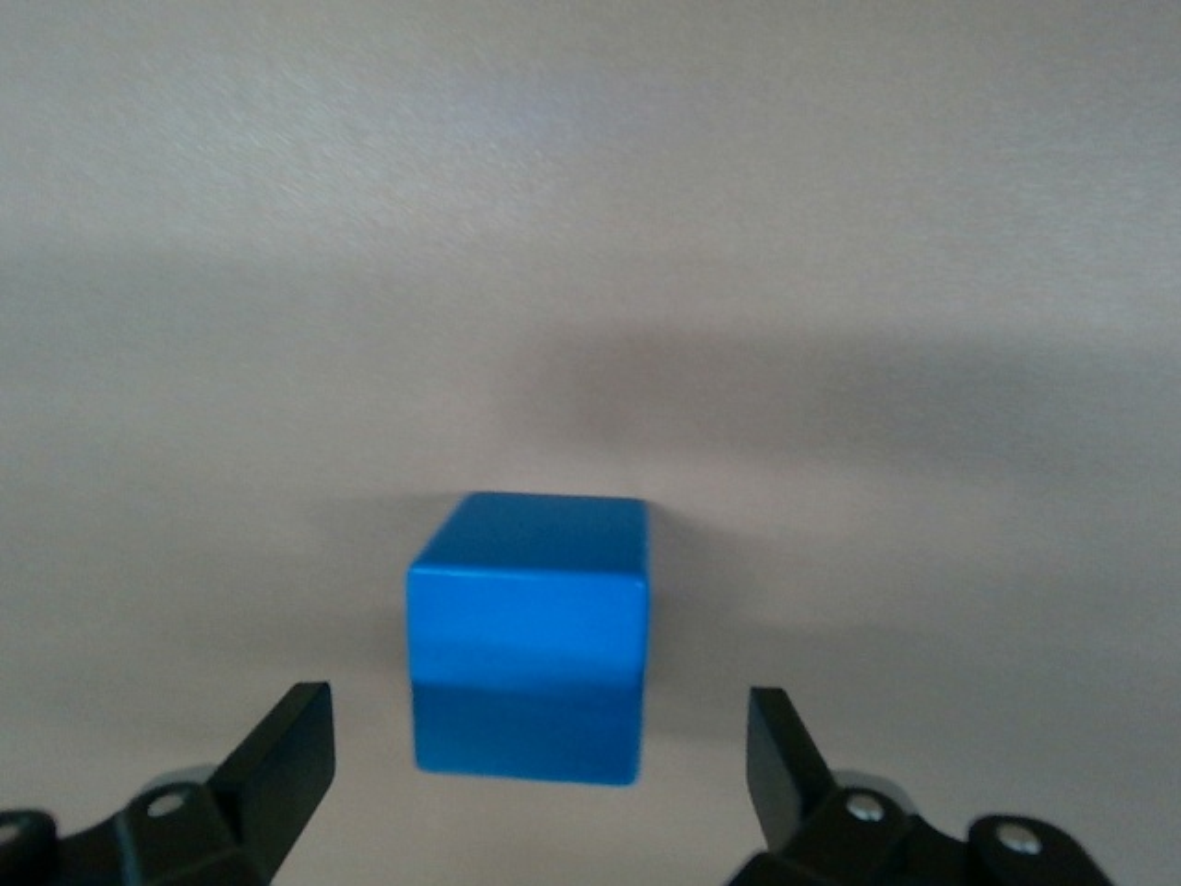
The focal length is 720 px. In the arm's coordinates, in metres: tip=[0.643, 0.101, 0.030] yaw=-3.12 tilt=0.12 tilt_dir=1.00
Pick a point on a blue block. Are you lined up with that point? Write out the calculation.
Blue block: pixel (526, 591)
Where the gripper would land: (548, 705)
Offset right in the image ≈ -0.001 m
Offset up in the image ≈ 0.035 m
Image right, in the arm's axes = (cos(yaw), sin(yaw)) = (cos(-3.12), sin(-3.12)) = (-1.000, -0.022)
Image up, in the arm's axes = (-sin(yaw), cos(yaw)) = (0.022, -1.000)
Move = offset right × image right + offset up × image up = -0.001 × (-1.000, -0.022) + 0.035 × (0.022, -1.000) = (0.002, -0.035) m
New position = tip + move = (0.643, 0.101) + (0.002, -0.035) = (0.645, 0.066) m
Distance to move = √(0.002² + (-0.035)²) = 0.035 m
Lined up (within 0.02 m)? 0.035 ≥ 0.02, so no
